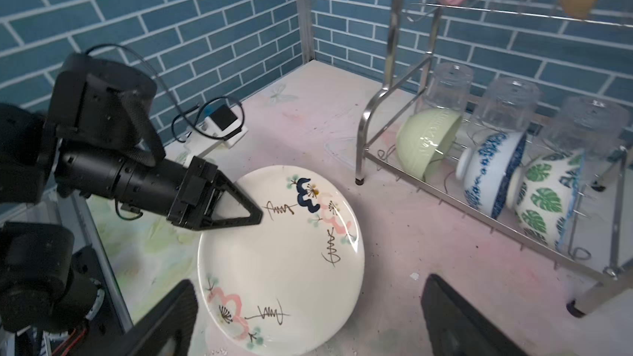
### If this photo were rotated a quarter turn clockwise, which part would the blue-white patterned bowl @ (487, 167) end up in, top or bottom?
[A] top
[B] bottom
[B] bottom

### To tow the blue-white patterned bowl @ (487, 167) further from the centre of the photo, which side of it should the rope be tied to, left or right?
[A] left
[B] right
[B] right

